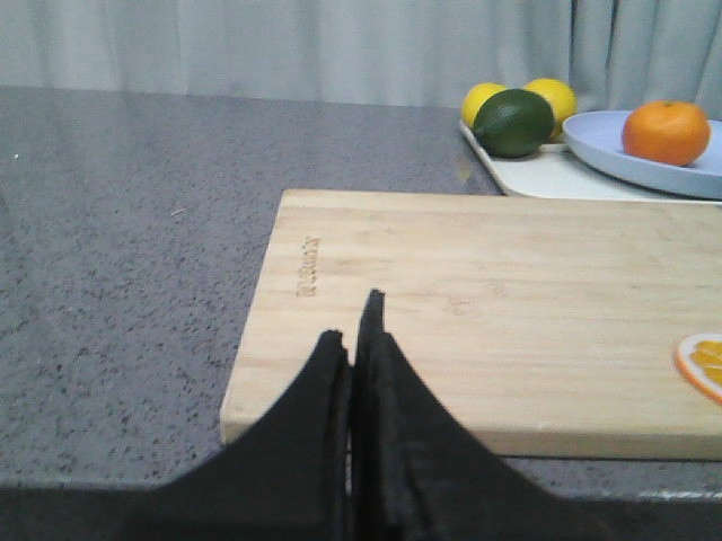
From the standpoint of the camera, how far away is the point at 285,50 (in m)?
0.74

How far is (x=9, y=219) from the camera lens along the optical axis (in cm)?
39.0

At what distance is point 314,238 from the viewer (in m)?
0.34

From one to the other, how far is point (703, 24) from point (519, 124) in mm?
399

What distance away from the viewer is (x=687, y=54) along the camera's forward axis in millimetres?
749

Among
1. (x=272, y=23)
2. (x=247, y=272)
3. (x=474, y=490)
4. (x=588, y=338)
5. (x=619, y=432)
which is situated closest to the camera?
(x=474, y=490)

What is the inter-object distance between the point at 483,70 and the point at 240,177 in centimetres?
42.5

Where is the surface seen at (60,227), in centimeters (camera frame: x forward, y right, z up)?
(38.2, -20.6, 1.3)

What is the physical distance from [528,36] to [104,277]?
0.63 metres

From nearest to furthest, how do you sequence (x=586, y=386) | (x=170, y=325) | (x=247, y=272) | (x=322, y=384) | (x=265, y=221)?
(x=322, y=384) → (x=586, y=386) → (x=170, y=325) → (x=247, y=272) → (x=265, y=221)

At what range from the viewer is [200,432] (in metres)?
0.22

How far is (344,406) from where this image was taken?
10.1cm

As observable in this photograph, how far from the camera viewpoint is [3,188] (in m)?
0.44

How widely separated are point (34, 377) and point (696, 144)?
53.6 centimetres

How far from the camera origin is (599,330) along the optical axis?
10.55 inches

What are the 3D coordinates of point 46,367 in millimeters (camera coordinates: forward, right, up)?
(250, -141, -55)

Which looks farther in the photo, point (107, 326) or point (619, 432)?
point (107, 326)

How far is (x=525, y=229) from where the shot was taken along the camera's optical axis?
0.37m

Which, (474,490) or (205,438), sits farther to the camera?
(205,438)

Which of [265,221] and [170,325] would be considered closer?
[170,325]

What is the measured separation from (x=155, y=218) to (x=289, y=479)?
37.1cm

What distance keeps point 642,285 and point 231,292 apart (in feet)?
0.75

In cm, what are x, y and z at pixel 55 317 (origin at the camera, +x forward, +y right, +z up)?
(28.6, -15.7, -3.7)
